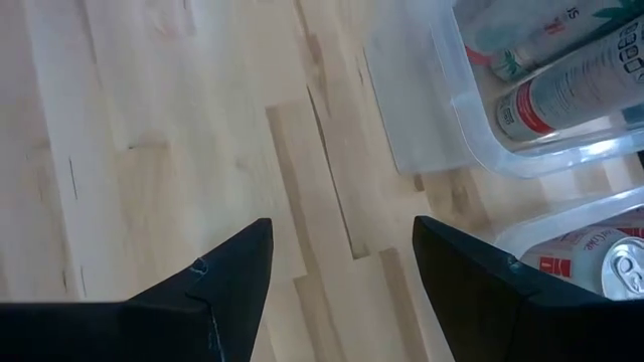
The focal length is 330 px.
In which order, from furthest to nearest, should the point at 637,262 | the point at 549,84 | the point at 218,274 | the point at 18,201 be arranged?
the point at 549,84 > the point at 18,201 > the point at 637,262 > the point at 218,274

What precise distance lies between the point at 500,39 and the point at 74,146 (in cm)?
39.0

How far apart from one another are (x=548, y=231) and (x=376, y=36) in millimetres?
247

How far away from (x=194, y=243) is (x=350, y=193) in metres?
0.143

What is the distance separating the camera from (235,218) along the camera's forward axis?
0.284 metres

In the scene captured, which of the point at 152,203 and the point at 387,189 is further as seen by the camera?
the point at 387,189

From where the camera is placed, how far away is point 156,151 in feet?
0.917

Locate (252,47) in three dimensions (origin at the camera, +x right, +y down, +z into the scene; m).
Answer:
(-0.062, -0.125, 0.309)

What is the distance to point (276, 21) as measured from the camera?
1.040ft

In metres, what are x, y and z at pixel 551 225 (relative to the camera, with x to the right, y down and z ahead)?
(0.122, 0.024, 0.170)

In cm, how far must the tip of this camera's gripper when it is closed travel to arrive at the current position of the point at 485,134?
10.8

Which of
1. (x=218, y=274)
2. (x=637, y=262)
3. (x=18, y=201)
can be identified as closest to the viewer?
(x=218, y=274)

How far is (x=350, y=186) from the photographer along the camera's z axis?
0.308 meters

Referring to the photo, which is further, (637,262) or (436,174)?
(436,174)

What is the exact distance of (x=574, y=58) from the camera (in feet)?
0.873

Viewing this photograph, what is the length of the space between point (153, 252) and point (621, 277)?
33.0cm

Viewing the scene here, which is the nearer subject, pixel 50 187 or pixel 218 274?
pixel 218 274

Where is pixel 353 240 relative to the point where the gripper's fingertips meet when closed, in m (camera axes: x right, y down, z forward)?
(0.022, 0.037, 0.192)

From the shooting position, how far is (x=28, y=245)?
252 millimetres

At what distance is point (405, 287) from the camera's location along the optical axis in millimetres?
304

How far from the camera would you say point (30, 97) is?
267mm

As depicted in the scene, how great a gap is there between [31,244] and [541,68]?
470 millimetres

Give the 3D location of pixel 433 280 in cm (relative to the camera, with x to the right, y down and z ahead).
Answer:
(3.3, 2.8, 9.4)

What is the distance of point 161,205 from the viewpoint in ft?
0.900

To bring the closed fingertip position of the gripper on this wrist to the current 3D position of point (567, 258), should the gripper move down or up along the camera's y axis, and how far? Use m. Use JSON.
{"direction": "down", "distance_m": 0.034}

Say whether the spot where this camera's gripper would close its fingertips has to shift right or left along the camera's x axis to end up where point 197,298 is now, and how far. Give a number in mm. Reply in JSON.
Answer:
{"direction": "left", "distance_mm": 32}

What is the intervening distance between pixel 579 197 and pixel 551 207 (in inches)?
1.48
